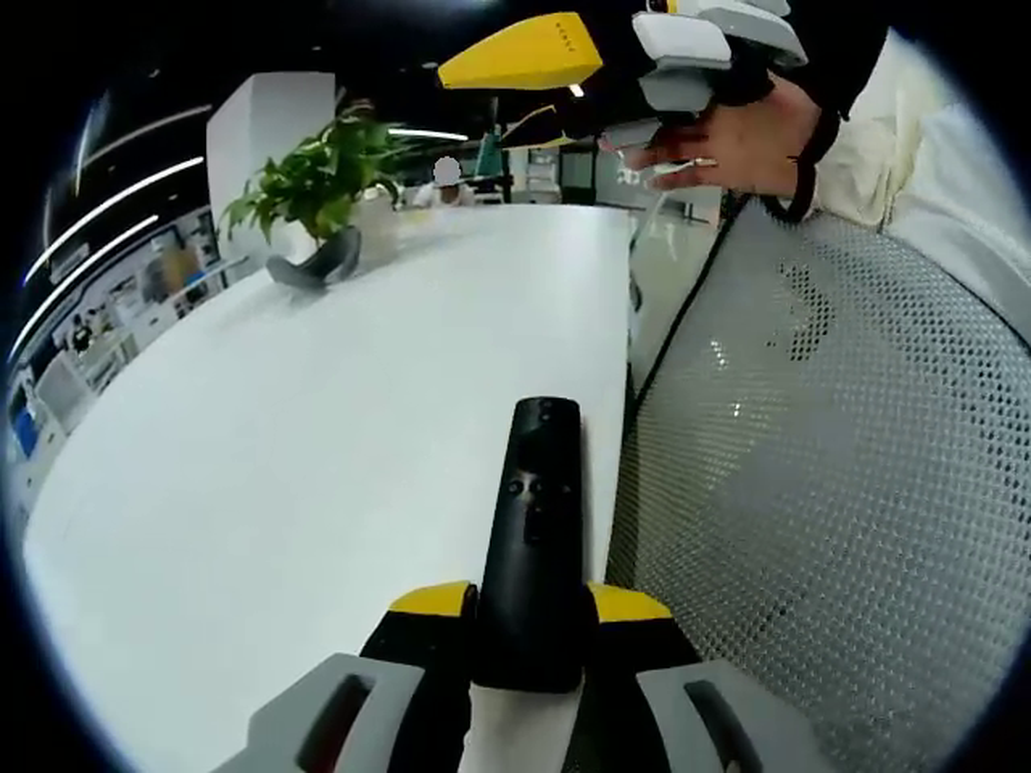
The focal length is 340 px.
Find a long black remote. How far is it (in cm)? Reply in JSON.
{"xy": [532, 619], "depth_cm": 9.5}
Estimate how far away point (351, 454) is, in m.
0.183
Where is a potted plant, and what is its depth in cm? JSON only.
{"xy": [319, 181], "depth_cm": 38.2}
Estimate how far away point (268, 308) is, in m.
0.420
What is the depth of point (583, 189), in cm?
478.2
